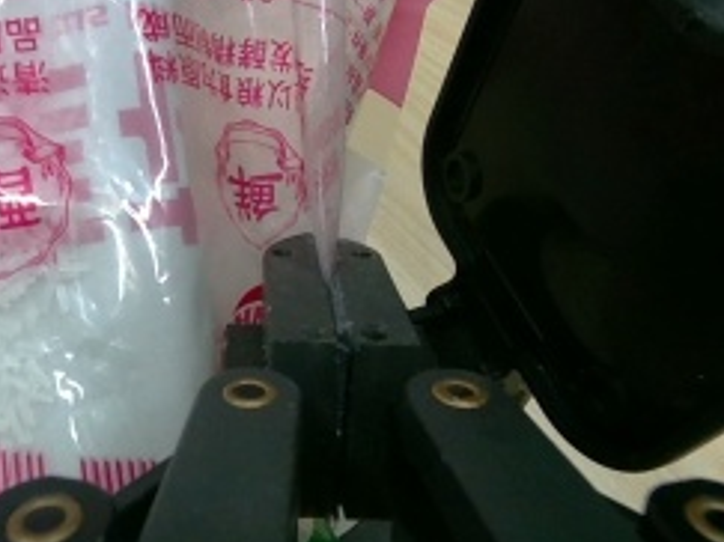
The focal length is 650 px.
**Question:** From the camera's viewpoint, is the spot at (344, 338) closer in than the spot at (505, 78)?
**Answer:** Yes

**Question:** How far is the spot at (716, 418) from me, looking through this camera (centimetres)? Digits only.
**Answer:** 9.2

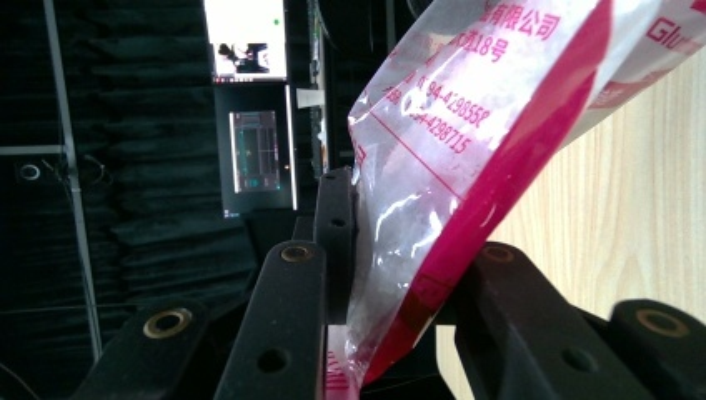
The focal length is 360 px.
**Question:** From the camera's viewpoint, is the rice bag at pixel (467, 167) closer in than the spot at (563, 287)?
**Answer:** Yes

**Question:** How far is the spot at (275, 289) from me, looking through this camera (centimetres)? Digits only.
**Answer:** 6.5

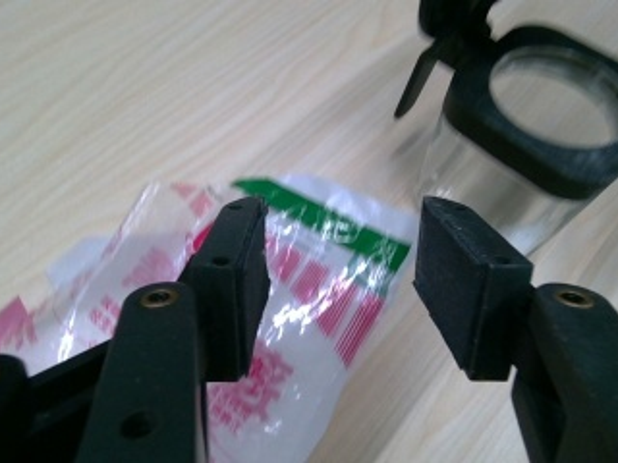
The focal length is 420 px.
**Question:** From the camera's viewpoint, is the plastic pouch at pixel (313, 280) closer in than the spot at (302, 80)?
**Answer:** Yes

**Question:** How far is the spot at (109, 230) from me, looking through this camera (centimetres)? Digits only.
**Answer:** 22.8

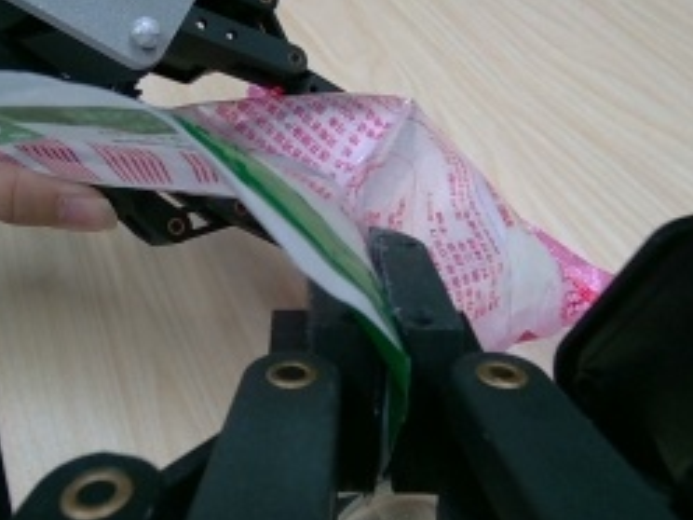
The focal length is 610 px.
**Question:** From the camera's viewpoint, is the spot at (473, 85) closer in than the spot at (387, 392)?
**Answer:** No

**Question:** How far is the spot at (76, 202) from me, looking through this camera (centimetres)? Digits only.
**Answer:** 17.0

